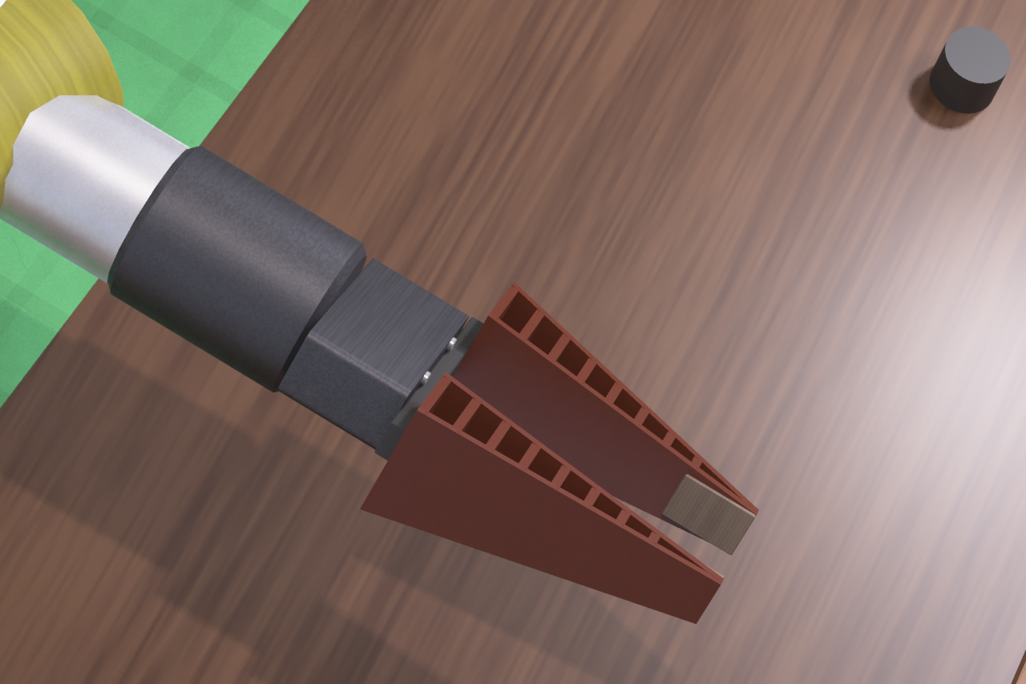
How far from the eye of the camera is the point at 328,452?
63.31 inches

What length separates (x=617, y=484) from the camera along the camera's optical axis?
145.4cm

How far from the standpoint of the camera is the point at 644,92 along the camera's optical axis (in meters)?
1.72

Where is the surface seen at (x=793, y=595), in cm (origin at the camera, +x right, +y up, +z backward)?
(10.7, -9.7, -161.7)

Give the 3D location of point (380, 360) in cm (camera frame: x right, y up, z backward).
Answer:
(-4.4, -0.6, -139.5)

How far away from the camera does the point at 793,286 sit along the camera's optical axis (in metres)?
1.69

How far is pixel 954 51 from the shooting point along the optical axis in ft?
5.68

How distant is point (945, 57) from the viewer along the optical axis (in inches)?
68.10

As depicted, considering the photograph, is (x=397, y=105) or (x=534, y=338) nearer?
(x=534, y=338)

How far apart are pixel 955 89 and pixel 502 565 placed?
29.5 cm

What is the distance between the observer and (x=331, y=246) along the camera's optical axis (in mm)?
1411

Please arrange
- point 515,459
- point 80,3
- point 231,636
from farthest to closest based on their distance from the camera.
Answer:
point 80,3
point 231,636
point 515,459

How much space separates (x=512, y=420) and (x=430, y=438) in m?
0.10

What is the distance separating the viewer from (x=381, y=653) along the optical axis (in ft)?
5.15

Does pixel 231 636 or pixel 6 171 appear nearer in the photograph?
pixel 6 171

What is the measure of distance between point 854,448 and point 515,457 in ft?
0.96

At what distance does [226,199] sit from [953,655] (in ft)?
1.23

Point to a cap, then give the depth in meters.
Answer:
[970,70], 1.728 meters
